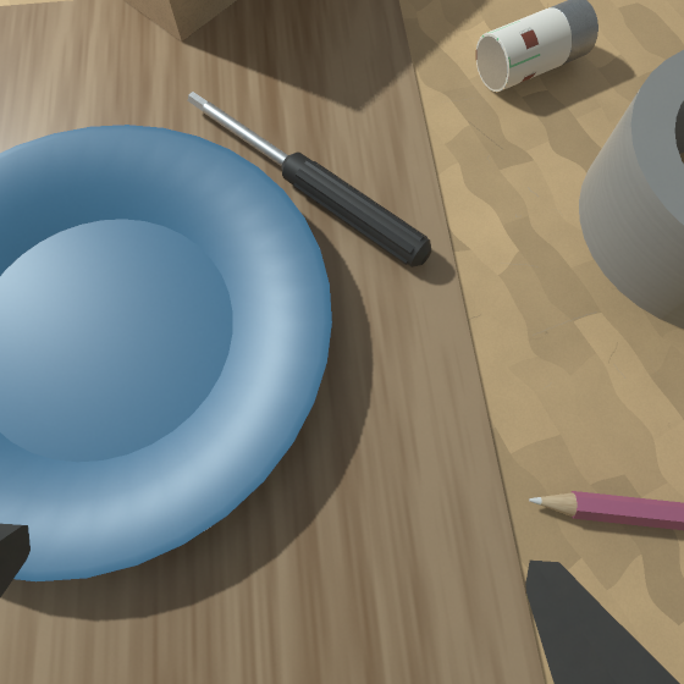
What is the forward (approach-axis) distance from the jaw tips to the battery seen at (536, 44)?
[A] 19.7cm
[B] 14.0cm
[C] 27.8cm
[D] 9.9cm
[A] 19.7cm
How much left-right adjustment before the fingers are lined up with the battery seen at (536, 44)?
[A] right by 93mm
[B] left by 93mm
[A] right by 93mm
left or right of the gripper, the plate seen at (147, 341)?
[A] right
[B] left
[B] left
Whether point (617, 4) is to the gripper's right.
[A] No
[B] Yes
[B] Yes
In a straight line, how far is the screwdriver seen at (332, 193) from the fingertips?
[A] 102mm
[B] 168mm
[B] 168mm
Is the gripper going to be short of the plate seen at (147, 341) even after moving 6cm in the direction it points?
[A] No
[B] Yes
[B] Yes
